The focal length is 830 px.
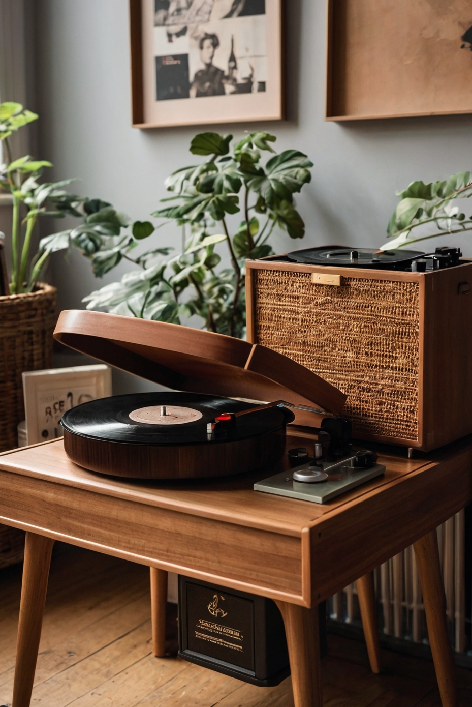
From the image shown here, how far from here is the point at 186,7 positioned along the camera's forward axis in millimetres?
2184

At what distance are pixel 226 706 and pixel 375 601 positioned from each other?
1.47ft

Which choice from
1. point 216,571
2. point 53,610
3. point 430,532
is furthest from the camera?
point 53,610

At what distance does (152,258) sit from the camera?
7.63 feet

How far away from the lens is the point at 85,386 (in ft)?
7.47

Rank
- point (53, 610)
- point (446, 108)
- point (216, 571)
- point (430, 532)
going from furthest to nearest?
point (53, 610), point (446, 108), point (430, 532), point (216, 571)

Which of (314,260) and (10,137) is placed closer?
(314,260)

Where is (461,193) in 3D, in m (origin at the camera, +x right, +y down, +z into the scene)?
(0.48, -0.34, 1.77)

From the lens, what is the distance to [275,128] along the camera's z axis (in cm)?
210

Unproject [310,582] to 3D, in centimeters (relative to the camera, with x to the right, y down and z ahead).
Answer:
(10, 32, 116)

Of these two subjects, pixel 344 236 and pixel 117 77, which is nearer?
pixel 344 236

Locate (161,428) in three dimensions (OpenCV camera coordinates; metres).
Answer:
(-0.12, 0.13, 1.39)

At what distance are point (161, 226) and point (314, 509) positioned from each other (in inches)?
47.4

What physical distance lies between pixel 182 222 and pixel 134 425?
75 cm

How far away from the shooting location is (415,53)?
6.00 feet

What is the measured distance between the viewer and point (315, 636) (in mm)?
1314

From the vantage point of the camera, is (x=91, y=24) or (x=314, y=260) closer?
(x=314, y=260)

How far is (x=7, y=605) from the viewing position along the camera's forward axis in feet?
7.25

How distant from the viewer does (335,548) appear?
121cm

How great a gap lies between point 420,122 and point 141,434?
1.00 m

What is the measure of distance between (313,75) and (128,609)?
4.73 ft

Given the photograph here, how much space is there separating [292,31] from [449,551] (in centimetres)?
128

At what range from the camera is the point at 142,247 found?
7.94 ft
